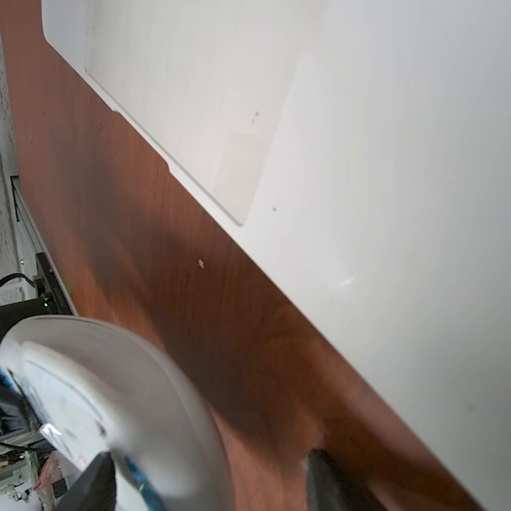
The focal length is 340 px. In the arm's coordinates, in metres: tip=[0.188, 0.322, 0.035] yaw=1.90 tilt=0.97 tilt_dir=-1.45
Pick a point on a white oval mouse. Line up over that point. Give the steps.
White oval mouse: at (144, 401)
Going straight down, the gripper lands at: (217, 473)
Offset right in the picture ≈ -0.016 m
Offset up in the picture ≈ 0.018 m
Picture right, in the arm's axes = (cos(yaw), sin(yaw)) = (cos(1.90), sin(1.90)) = (-0.323, 0.946)
Picture up, in the arm's axes = (-sin(yaw), cos(yaw)) = (-0.946, -0.323)
Move = offset right × picture right + offset up × picture up = -0.016 × (-0.323, 0.946) + 0.018 × (-0.946, -0.323) = (-0.012, -0.021) m
Goal = tip + move = (0.188, 0.322) + (-0.012, -0.021) = (0.176, 0.301) m
Distance to move = √((-0.012)² + (-0.021)²) = 0.024 m
Lined up already (within 0.02 m)? 0.024 ≥ 0.02, so no
